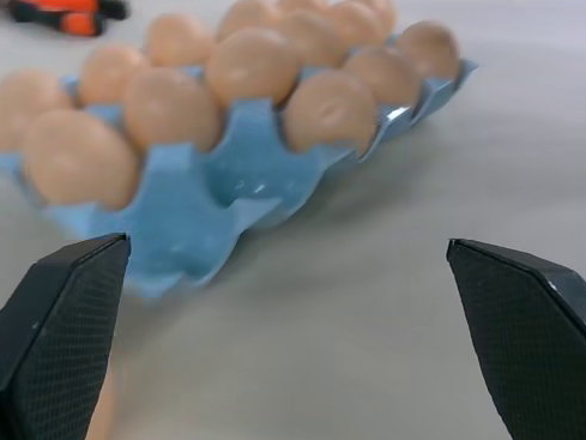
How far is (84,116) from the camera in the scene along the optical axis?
0.585ft

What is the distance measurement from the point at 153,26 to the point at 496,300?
0.22 meters

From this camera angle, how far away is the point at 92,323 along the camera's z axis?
0.256ft

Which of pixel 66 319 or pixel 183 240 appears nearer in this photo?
pixel 66 319

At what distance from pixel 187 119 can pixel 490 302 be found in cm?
14.5

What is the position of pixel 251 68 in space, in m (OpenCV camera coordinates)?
(-0.020, -0.070, 0.219)

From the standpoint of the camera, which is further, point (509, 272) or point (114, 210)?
point (114, 210)

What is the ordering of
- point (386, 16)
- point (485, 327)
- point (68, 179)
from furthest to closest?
1. point (386, 16)
2. point (68, 179)
3. point (485, 327)

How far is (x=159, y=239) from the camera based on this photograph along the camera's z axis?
18.0 cm

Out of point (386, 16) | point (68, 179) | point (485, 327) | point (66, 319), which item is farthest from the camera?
point (386, 16)

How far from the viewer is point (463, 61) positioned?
281 mm

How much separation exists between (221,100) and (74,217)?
0.292 feet

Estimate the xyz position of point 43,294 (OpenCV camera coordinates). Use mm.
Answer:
(-36, 11, 65)

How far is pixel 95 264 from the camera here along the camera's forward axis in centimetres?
8.0

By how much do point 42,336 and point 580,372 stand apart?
0.238 ft

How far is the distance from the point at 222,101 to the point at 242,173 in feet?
0.12

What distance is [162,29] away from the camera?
0.24 m

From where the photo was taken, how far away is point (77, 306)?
0.233 feet

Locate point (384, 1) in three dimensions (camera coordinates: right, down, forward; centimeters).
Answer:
(5.9, -14.3, 31.3)

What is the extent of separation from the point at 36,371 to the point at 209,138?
0.514 feet

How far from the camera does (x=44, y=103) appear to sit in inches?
7.71

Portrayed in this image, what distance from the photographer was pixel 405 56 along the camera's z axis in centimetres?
24.5
